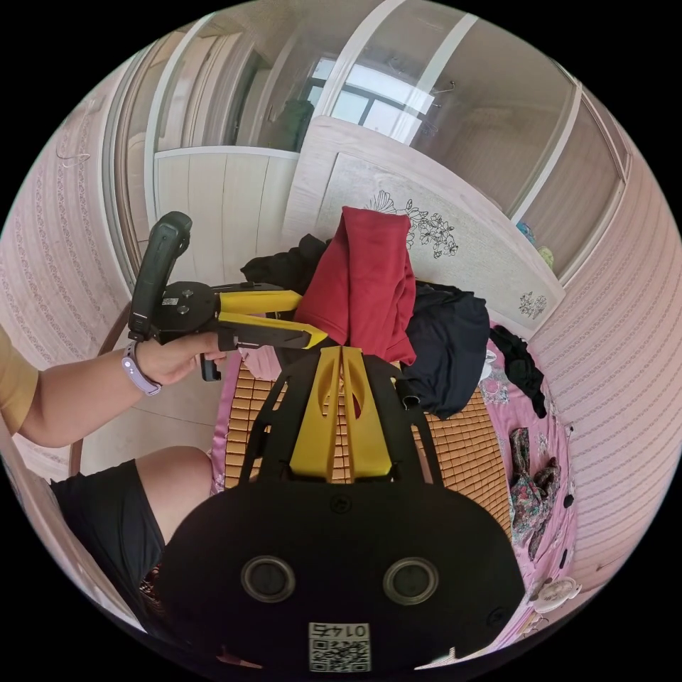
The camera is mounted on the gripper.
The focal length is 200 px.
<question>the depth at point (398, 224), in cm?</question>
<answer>30.6</answer>
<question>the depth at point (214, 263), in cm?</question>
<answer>81.9</answer>
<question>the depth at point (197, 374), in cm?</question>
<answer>89.7</answer>
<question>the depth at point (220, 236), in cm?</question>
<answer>71.7</answer>
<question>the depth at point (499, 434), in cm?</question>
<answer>58.3</answer>
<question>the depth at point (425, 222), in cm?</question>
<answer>59.8</answer>
